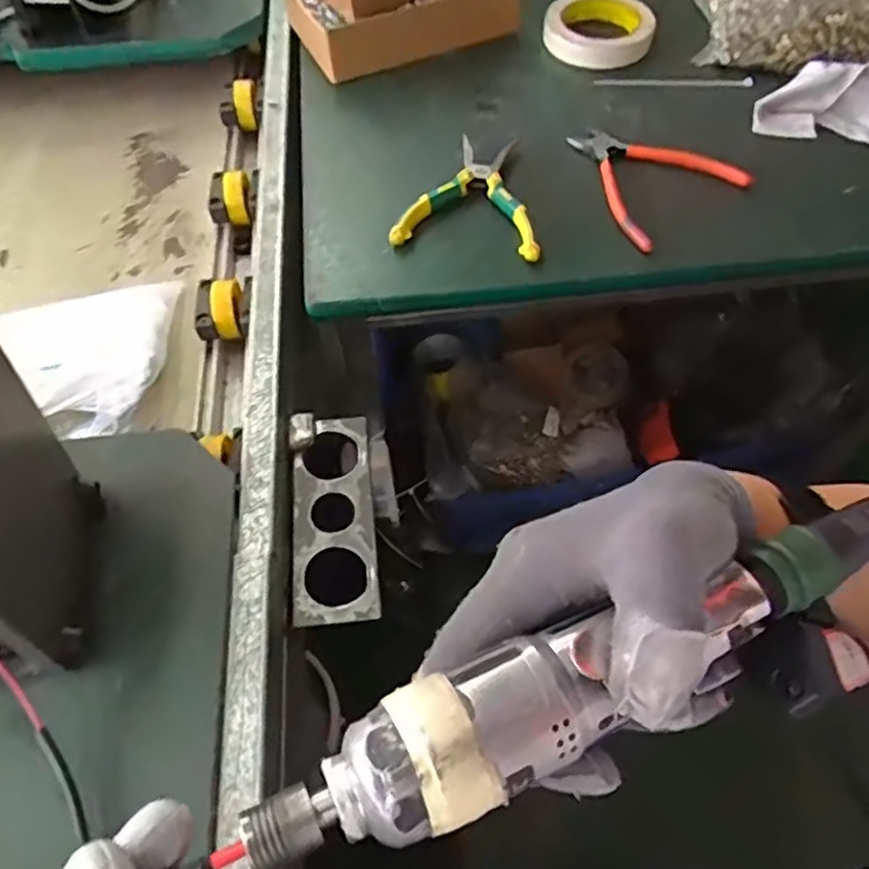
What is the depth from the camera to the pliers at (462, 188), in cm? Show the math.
Edges: (388, 242), (539, 243)
Real span across the view ≈ 12.3 cm
Apparent span = √((539 - 388)² + (243 - 242)²) = 151 px
Focal length ≈ 660 px
Depth = focal length × real span / apparent span = 660 × 12.3 / 151 = 53.8 cm
